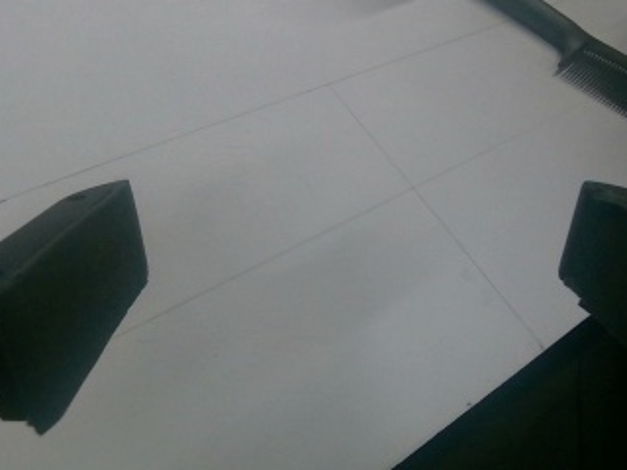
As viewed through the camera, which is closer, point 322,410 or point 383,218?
point 322,410

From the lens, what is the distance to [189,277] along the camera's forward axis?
20.1cm

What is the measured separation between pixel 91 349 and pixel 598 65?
0.37 meters

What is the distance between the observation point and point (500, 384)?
191 millimetres

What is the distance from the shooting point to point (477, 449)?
0.18 meters

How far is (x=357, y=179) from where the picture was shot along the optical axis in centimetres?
24.0

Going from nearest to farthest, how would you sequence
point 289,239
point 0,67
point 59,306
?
point 59,306 → point 289,239 → point 0,67

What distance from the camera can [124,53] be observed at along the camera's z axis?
27.0cm

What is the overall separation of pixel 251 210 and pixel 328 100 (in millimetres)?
95

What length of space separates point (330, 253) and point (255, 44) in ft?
0.54

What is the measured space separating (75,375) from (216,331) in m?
0.12

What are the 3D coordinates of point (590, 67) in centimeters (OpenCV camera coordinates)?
(20.3, -12.3, 30.3)

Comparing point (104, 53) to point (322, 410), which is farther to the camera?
point (104, 53)

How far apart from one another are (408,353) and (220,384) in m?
0.09

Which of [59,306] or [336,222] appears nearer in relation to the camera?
[59,306]

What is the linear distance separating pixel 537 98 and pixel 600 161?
0.06 meters

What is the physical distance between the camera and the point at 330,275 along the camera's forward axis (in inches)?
8.23

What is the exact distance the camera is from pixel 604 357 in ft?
0.67

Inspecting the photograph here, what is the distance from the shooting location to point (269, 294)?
20.1 centimetres

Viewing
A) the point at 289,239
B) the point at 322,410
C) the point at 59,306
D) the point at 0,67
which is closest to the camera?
the point at 59,306

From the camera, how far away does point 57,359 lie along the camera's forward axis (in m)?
0.07

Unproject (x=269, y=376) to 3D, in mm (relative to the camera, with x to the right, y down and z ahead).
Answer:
(-19, 61, 182)

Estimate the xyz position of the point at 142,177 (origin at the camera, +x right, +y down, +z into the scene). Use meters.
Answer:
(-0.090, -0.031, 0.225)
